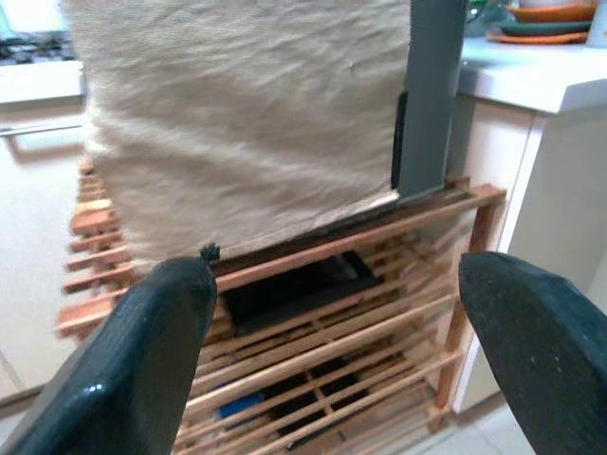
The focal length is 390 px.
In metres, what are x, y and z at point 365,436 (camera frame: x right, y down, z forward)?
(0.137, 0.477, 0.885)

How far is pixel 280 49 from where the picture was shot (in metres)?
0.335

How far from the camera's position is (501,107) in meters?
0.555

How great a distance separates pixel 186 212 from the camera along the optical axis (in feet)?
1.218

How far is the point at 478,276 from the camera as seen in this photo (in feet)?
0.301

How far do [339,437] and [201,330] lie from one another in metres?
0.919

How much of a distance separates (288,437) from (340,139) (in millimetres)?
547

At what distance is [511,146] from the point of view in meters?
0.559

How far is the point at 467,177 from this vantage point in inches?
24.98

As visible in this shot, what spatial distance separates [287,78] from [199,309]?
30.3cm

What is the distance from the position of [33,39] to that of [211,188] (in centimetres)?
68.6

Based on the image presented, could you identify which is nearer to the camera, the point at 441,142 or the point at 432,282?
the point at 441,142

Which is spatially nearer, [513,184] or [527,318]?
[527,318]

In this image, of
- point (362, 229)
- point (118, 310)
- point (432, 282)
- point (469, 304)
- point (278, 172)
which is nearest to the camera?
point (118, 310)

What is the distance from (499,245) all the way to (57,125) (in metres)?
0.813

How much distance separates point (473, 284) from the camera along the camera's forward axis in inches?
3.73

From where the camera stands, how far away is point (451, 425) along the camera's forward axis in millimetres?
915

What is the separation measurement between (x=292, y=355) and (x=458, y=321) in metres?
0.351

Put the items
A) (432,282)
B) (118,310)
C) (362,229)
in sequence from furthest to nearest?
(432,282) → (362,229) → (118,310)

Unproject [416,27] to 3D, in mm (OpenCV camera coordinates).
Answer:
(112, -203, 388)

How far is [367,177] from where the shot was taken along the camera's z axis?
1.486 feet

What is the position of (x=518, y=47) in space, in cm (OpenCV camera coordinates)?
(46.6, -39.8, 84.0)

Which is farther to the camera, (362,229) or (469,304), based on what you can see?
(362,229)
